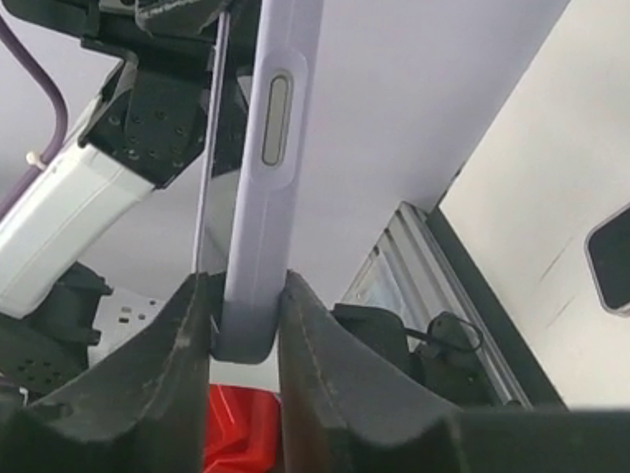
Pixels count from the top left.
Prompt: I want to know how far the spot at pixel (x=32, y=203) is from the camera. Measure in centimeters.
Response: 38.8

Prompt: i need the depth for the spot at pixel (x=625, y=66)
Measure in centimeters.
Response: 56.2

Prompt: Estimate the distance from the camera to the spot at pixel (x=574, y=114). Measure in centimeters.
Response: 60.3

